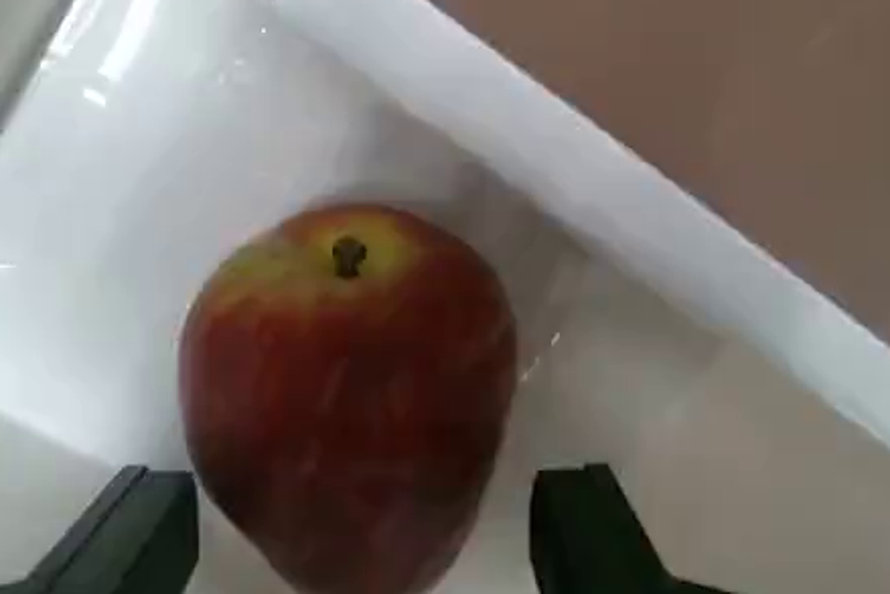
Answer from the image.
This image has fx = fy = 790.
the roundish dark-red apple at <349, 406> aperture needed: 0.068 m.
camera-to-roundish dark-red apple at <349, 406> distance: 0.140 m.
